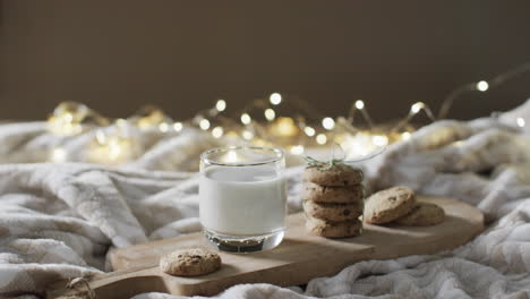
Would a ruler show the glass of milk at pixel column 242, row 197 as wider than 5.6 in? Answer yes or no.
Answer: no
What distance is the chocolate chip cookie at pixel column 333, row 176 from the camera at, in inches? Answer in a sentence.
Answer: Relative to the camera, the chocolate chip cookie at pixel column 333, row 176 sits at a depth of 39.9 in.
